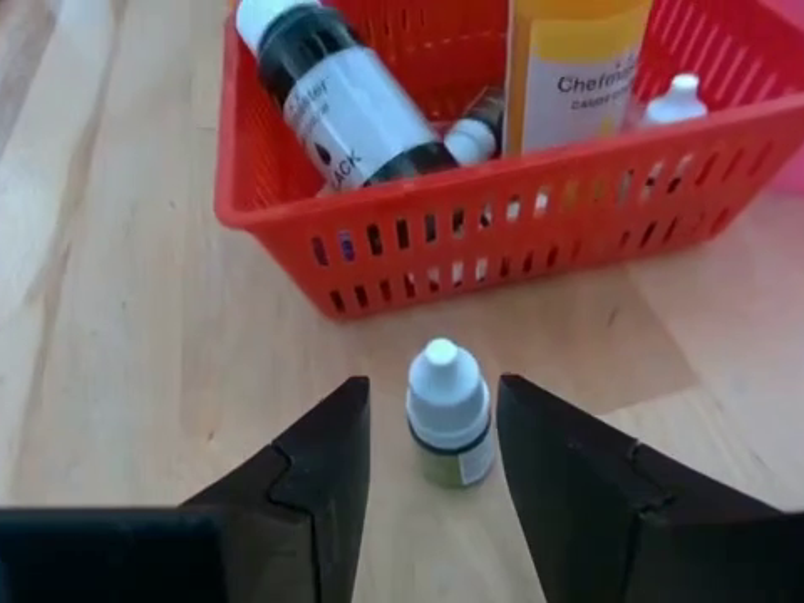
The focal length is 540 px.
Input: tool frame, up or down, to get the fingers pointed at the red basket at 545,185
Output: up
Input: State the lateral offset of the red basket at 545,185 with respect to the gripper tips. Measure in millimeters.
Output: right: 27
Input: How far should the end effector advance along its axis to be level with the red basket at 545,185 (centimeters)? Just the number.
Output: 3.2
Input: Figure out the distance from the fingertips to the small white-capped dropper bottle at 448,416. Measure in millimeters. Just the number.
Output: 5
